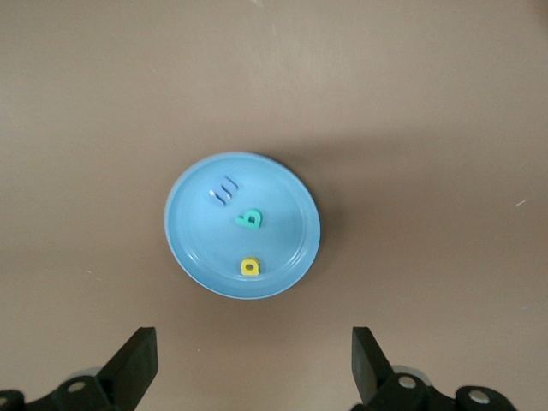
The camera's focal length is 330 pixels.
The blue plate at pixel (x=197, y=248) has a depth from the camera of 44.9cm.
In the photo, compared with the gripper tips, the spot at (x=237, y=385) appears lower.
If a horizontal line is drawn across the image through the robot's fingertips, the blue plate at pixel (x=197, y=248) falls above it.
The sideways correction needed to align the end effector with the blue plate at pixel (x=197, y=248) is 9.7cm to the left.
